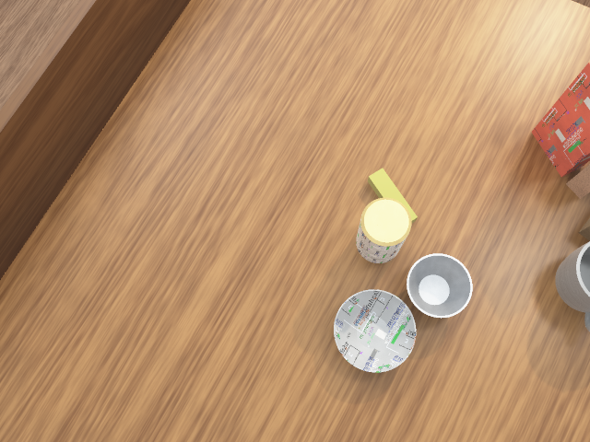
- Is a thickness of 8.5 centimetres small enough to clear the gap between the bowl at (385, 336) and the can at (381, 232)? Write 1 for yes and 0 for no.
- 0
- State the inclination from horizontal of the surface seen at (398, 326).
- 43°
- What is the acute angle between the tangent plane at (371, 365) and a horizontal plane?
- 51°
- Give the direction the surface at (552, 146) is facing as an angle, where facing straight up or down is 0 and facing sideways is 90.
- 90°
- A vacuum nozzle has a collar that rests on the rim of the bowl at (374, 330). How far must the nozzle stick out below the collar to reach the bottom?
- 3.4 centimetres
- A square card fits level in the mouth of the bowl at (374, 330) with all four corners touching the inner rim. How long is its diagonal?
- 11.0 centimetres
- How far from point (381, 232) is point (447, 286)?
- 16.4 centimetres
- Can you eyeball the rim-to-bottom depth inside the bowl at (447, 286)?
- 4.1 centimetres
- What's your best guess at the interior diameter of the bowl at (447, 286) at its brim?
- 8.4 centimetres
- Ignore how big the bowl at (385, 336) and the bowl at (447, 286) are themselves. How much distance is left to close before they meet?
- 1.0 centimetres
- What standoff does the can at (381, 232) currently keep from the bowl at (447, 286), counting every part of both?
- 2.8 centimetres
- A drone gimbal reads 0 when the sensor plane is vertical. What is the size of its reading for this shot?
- 74°
